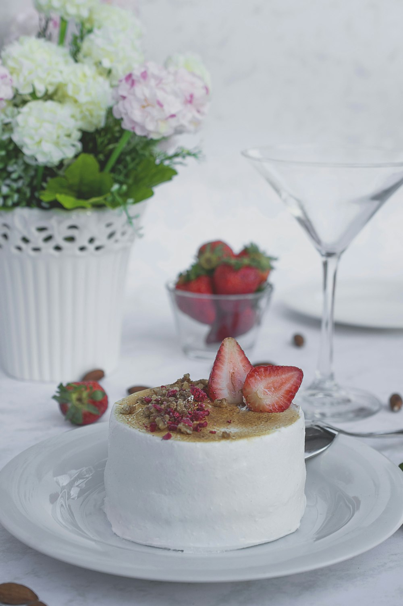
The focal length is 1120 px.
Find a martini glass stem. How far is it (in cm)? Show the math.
Pixel: (328, 321)
Opposite edges: (324, 387), (331, 254)
Size in pixels = sqrt((331 - 324)**2 + (387 - 254)**2) = 133 px
True size ~ 8.9 cm
Distance = focal length * true size / size in pixels = 1120 * 8.9 / 133 = 74.9 cm
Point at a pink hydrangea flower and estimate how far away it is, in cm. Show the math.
Pixel: (160, 100)
Opposite edges: (117, 102), (206, 100)
Size in pixels = sqrt((206 - 117)**2 + (102 - 100)**2) = 89 px
True size ~ 5.5 cm
Distance = focal length * true size / size in pixels = 1120 * 5.5 / 89 = 69.2 cm
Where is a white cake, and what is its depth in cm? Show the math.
Pixel: (205, 477)
Opposite edges: (104, 477), (305, 477)
Size in pixels = 305 - 104 = 201 px
True size ~ 9.7 cm
Distance = focal length * true size / size in pixels = 1120 * 9.7 / 201 = 54.0 cm
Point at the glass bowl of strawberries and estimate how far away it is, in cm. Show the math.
Pixel: (221, 298)
Opposite edges: (186, 354), (255, 245)
Size in pixels = sqrt((255 - 186)**2 + (354 - 245)**2) = 129 px
True size ~ 9.7 cm
Distance = focal length * true size / size in pixels = 1120 * 9.7 / 129 = 84.2 cm
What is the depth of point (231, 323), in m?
0.845
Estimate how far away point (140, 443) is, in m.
0.542
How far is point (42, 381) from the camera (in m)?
0.784
